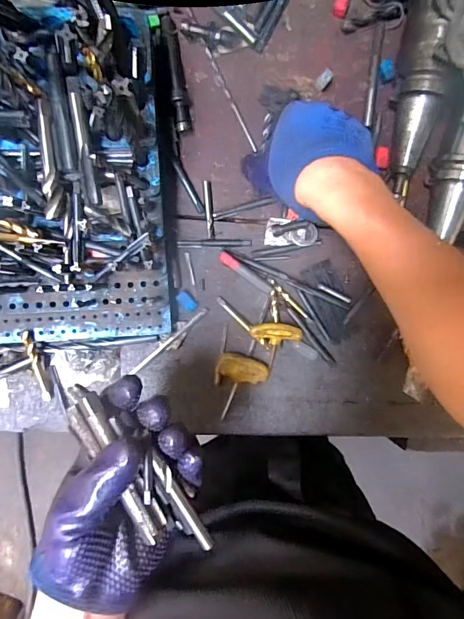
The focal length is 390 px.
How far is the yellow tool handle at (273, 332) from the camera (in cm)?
44.0
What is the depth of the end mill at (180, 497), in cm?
27.4
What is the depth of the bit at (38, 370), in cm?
41.1
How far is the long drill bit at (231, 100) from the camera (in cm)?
42.4
